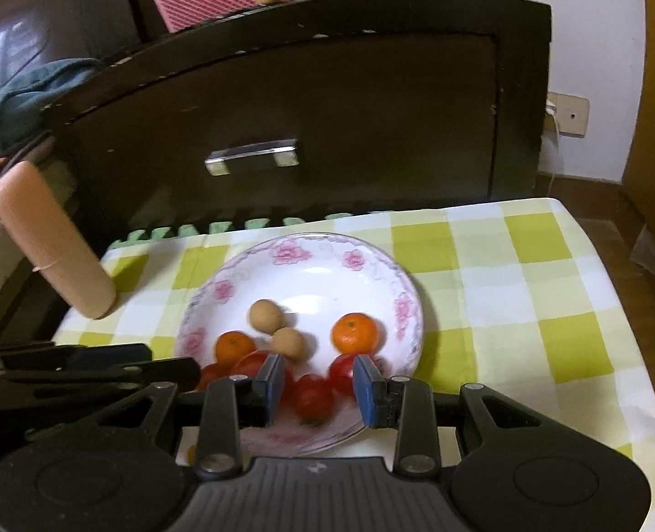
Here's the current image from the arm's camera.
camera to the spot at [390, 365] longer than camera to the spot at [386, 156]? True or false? false
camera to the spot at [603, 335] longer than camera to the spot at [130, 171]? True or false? false
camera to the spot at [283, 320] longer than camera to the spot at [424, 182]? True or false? false
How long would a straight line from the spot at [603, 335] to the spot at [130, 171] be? about 495 mm
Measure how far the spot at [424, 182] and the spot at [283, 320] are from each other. about 182 mm
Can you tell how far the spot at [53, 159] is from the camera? about 329 mm
